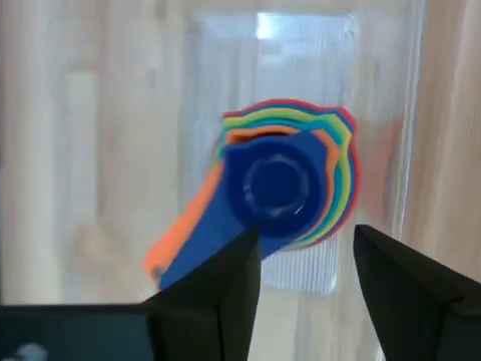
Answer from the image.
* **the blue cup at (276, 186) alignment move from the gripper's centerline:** 0.4 inches to the left, 0.0 inches up
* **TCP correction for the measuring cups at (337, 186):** 0.8 inches to the right, 0.0 inches up
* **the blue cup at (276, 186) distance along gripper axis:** 2.1 inches
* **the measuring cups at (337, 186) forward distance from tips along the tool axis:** 2.1 inches
